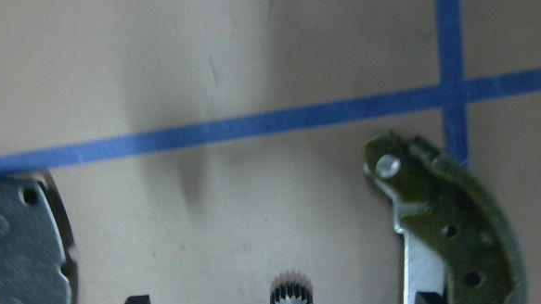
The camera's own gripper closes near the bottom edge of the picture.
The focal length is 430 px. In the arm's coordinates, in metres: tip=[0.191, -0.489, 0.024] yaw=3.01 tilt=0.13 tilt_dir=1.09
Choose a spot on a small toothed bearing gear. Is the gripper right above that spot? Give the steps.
Small toothed bearing gear: at (291, 303)
Where the gripper would land: (277, 242)
Offset right in the picture ≈ 0.007 m
Offset up in the picture ≈ -0.029 m
Picture right, in the arm's axes = (cos(yaw), sin(yaw)) = (cos(3.01), sin(3.01)) = (-0.991, 0.131)
Picture up, in the arm's axes = (-sin(yaw), cos(yaw)) = (-0.131, -0.991)
Move = offset right × picture right + offset up × picture up = 0.007 × (-0.991, 0.131) + (-0.029) × (-0.131, -0.991) = (-0.003, 0.030) m
Goal = tip + move = (0.191, -0.489) + (-0.003, 0.030) = (0.188, -0.459) m
Distance to move = √((-0.003)² + 0.030²) = 0.030 m
Lined up (within 0.02 m)? 0.030 ≥ 0.02, so no
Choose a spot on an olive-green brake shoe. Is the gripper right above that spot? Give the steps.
Olive-green brake shoe: at (447, 245)
Where the gripper would land: (277, 242)
Offset right in the picture ≈ 0.074 m
Offset up in the picture ≈ 0.008 m
Picture right, in the arm's axes = (cos(yaw), sin(yaw)) = (cos(3.01), sin(3.01)) = (-0.991, 0.131)
Picture up, in the arm's axes = (-sin(yaw), cos(yaw)) = (-0.131, -0.991)
Move = offset right × picture right + offset up × picture up = 0.074 × (-0.991, 0.131) + 0.008 × (-0.131, -0.991) = (-0.074, 0.002) m
Goal = tip + move = (0.191, -0.489) + (-0.074, 0.002) = (0.117, -0.487) m
Distance to move = √((-0.074)² + 0.002²) = 0.074 m
Lined up (within 0.02 m)? 0.074 ≥ 0.02, so no
